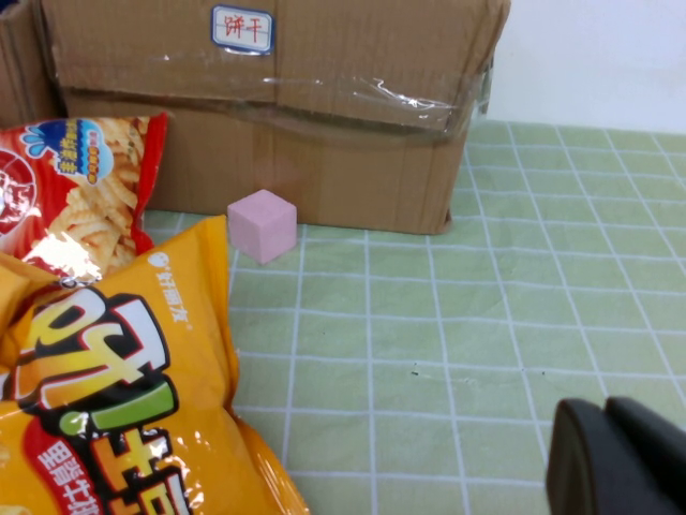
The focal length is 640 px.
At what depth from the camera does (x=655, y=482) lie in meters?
0.09

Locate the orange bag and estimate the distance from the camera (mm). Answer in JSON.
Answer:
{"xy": [106, 364], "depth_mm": 267}

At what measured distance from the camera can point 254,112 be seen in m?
0.45

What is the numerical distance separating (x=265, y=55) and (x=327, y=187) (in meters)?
0.11

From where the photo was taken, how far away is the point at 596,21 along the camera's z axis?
2.028ft

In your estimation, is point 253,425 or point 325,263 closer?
point 253,425

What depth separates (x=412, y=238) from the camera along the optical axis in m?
0.51

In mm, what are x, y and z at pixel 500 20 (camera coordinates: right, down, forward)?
(100, -146, 390)

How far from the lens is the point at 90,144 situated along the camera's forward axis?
421 mm

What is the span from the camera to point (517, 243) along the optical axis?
0.52m

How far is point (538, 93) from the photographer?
67.0 centimetres

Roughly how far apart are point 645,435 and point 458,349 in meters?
0.33

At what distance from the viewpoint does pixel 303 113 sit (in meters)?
0.45

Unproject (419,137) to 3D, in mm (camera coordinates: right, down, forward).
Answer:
(60, -89, 453)

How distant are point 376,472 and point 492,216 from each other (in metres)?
0.27

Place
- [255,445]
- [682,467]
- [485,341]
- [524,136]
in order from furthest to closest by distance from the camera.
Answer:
[524,136] > [485,341] > [255,445] > [682,467]

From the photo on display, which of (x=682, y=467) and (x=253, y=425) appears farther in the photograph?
(x=253, y=425)

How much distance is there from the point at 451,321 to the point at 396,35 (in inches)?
7.47
